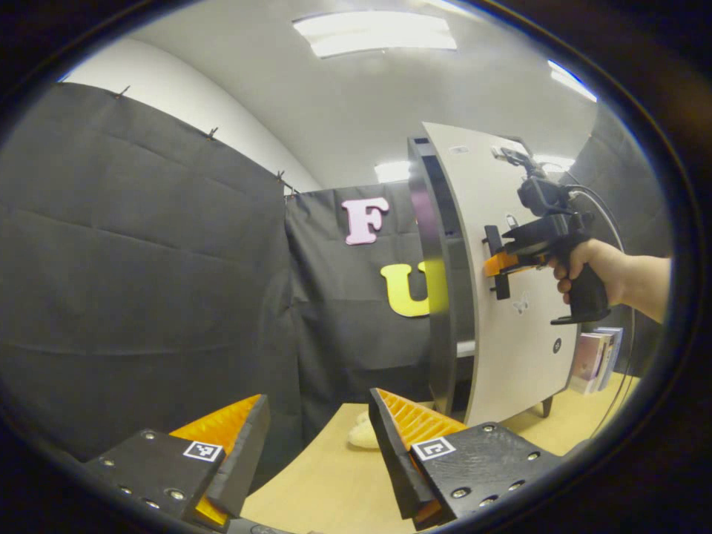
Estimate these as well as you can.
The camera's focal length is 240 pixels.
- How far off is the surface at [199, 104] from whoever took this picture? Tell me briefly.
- 121.0 cm or so.
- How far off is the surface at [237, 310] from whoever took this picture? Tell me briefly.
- 92.0 cm or so.
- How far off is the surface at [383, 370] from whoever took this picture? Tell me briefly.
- 109.8 cm or so.
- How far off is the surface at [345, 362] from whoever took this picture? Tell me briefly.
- 113.5 cm or so.
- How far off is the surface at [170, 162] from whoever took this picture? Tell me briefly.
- 66.4 cm or so.
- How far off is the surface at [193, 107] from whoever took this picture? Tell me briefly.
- 115.5 cm or so.
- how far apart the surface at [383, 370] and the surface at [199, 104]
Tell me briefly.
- 258.3 cm or so.
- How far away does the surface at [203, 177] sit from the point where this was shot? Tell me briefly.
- About 86.0 cm from the camera.
